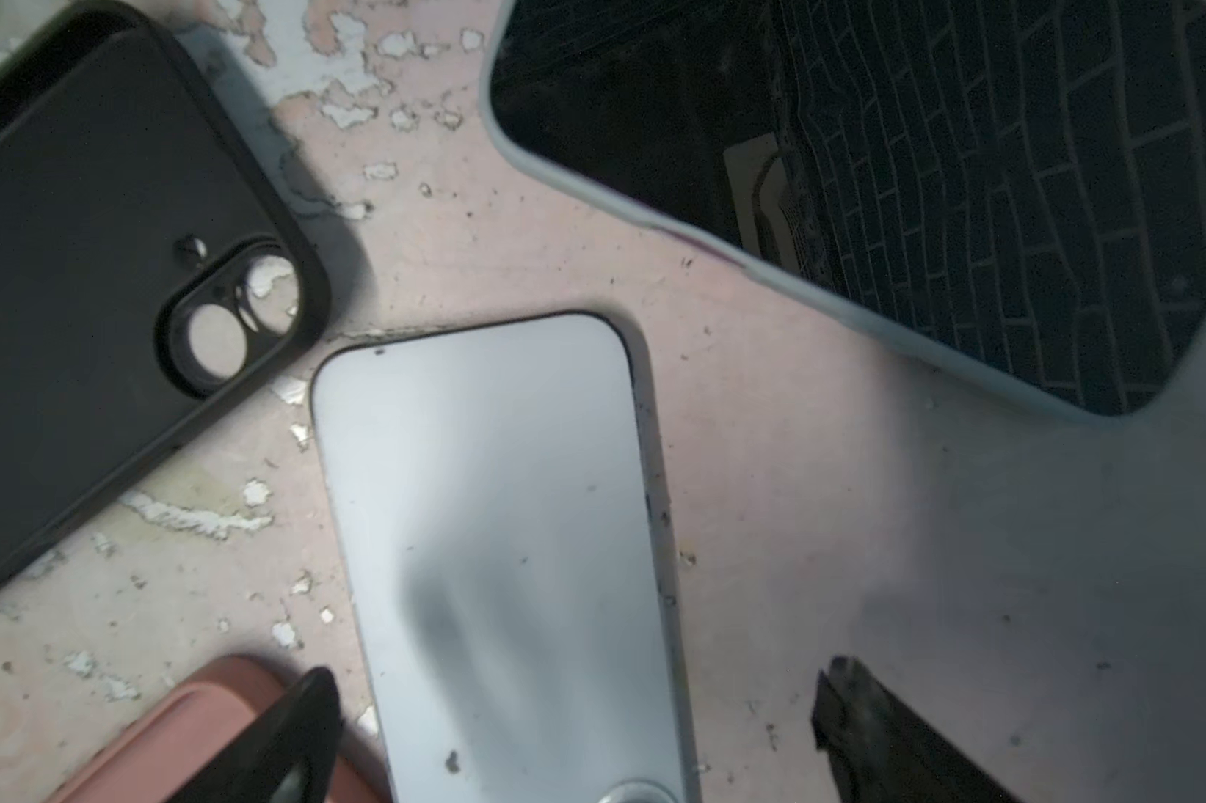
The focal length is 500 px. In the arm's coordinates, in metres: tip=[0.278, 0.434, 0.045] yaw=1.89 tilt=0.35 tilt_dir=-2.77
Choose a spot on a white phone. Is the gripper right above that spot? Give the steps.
White phone: at (503, 554)
Going straight down, the gripper lands at: (568, 628)
Error right in the picture ≈ -0.015 m
Error up in the picture ≈ 0.016 m
Picture right, in the arm's axes = (cos(yaw), sin(yaw)) = (cos(1.89), sin(1.89)) = (-0.314, 0.949)
Picture up, in the arm's axes = (-sin(yaw), cos(yaw)) = (-0.949, -0.314)
Move = error right * picture right + error up * picture up = -0.015 * (-0.314, 0.949) + 0.016 * (-0.949, -0.314) = (-0.010, -0.019) m
Goal = tip + move = (0.278, 0.434) + (-0.010, -0.019) = (0.268, 0.415) m
Distance to move = sqrt((-0.010)^2 + (-0.019)^2) = 0.021 m
Lined up (within 0.02 m)? 0.021 >= 0.02, so no
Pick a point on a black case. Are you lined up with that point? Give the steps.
Black case: at (47, 310)
Going straight down, the gripper lands at: (568, 628)
Error right in the picture ≈ -0.111 m
Error up in the picture ≈ 0.068 m
Picture right, in the arm's axes = (cos(yaw), sin(yaw)) = (cos(1.89), sin(1.89)) = (-0.314, 0.949)
Picture up, in the arm's axes = (-sin(yaw), cos(yaw)) = (-0.949, -0.314)
Move = error right * picture right + error up * picture up = -0.111 * (-0.314, 0.949) + 0.068 * (-0.949, -0.314) = (-0.030, -0.127) m
Goal = tip + move = (0.278, 0.434) + (-0.030, -0.127) = (0.248, 0.307) m
Distance to move = sqrt((-0.030)^2 + (-0.127)^2) = 0.130 m
Lined up (within 0.02 m)? 0.130 >= 0.02, so no
